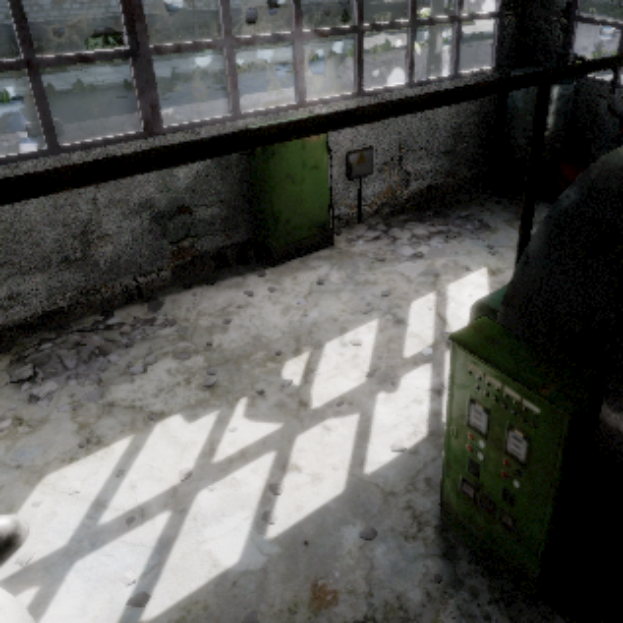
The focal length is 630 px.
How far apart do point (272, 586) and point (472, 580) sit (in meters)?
1.97

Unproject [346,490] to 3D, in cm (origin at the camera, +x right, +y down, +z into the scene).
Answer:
(47, 202, 739)

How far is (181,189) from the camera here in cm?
1065

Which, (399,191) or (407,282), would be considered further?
(399,191)

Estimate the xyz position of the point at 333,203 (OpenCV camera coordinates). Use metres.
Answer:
(0.51, -2.18, 12.56)

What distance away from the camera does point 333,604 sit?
629cm

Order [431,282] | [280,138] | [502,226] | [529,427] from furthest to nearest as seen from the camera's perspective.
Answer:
[502,226] → [431,282] → [529,427] → [280,138]

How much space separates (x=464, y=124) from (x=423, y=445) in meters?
8.58

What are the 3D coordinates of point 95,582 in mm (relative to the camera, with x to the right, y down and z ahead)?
(-1980, 2582, 6806)

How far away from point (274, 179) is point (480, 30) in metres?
28.2

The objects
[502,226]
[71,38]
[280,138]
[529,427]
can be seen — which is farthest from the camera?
[71,38]

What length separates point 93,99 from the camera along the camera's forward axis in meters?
21.8

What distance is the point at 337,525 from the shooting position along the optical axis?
701 cm

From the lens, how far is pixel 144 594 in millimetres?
6598

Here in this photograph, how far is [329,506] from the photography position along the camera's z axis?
23.8 feet

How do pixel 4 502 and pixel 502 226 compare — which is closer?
pixel 4 502

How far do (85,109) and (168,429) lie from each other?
1553 centimetres

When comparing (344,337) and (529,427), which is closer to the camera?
(529,427)

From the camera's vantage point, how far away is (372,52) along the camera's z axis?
28.0 metres

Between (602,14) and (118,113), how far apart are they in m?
34.7

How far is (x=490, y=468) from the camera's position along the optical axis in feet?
19.0

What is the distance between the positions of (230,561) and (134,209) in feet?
18.9

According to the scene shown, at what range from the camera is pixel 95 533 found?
23.9 ft
